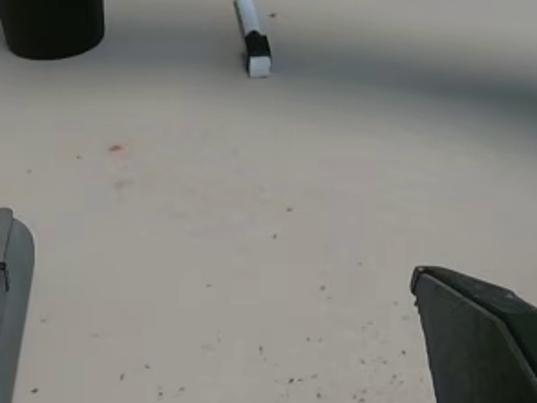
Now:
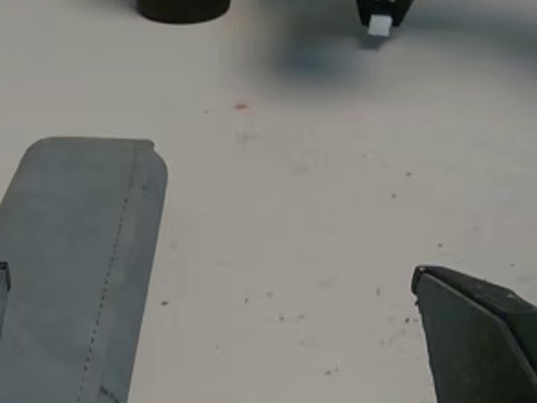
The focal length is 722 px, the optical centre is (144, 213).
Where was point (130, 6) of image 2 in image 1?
out of view
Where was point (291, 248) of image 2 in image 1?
[170, 310]
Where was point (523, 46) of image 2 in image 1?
[398, 55]
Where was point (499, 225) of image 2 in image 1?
[382, 258]
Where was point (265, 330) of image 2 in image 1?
out of view
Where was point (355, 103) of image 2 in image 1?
[233, 133]
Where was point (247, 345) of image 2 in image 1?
out of view
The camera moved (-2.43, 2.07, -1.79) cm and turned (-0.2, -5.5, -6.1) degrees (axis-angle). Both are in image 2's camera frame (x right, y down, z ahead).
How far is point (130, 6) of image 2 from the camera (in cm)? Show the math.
Same point in image 1: out of view, so can't triangulate
Estimated depth ≈ 45.3 cm
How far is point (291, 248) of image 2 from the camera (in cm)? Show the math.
Same point in image 1: (170, 310)
Lens distortion: small
Corrected for the turn = (170, 310) rotated by (0.2, 5.5, 6.1) degrees = (229, 314)
Disparity in y = 314 − 248 = 66 px
Pixels from centre = 314 − 213 = 101 px
Depth = (focal length × move down − pixels from centre × move ahead) / disparity = (722 × 2.07 − 101 × (-1.79)) / 66 = (1494.54 − (-180.79)) / 66 = 1675.33 / 66 = 25.4 cm
